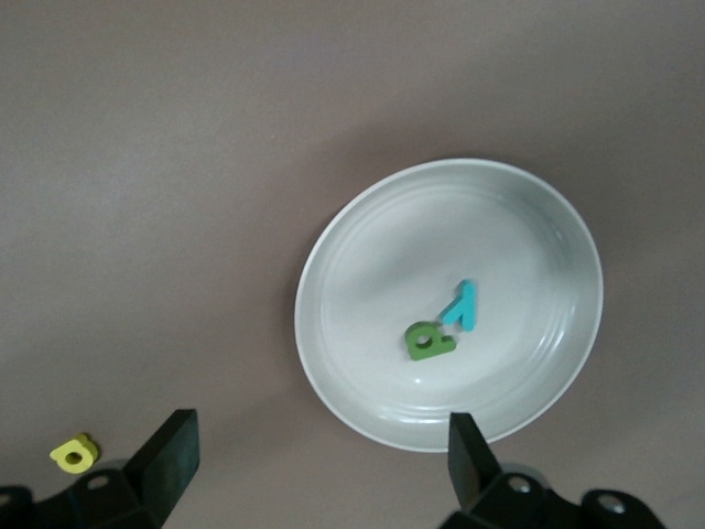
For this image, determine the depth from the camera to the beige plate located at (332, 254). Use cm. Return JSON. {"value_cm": 26.6}
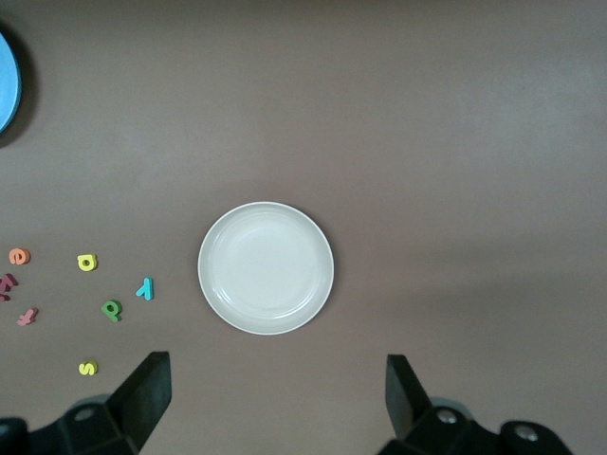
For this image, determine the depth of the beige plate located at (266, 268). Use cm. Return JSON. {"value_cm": 55.3}
